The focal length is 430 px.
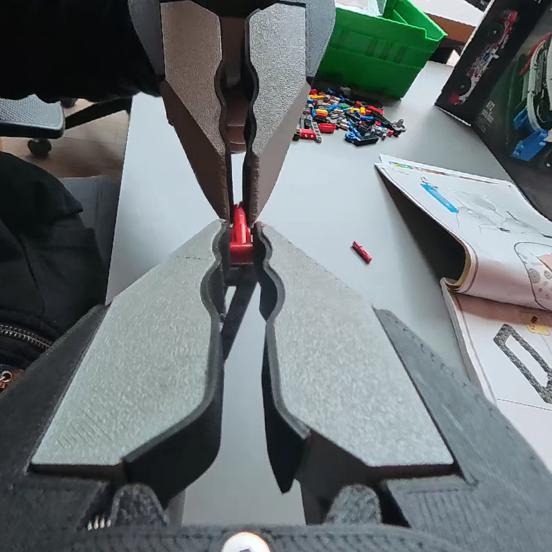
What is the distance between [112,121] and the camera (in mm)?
1631

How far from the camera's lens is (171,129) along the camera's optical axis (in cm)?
44.4

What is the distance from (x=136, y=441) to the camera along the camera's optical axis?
66 millimetres

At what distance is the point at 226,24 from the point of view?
20.0 cm

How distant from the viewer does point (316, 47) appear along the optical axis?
180 mm

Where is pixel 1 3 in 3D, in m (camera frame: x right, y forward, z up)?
(-0.198, 0.287, 0.195)

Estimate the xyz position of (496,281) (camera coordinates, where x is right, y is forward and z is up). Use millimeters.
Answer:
(175, 362, -3)

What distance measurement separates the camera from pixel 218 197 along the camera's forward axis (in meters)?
0.159

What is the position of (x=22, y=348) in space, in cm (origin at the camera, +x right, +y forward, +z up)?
(-15.2, 24.2, -4.3)

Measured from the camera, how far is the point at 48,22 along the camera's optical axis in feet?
0.954

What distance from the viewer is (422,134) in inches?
24.40

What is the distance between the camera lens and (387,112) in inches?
25.19

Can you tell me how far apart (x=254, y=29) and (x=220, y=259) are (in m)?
0.118
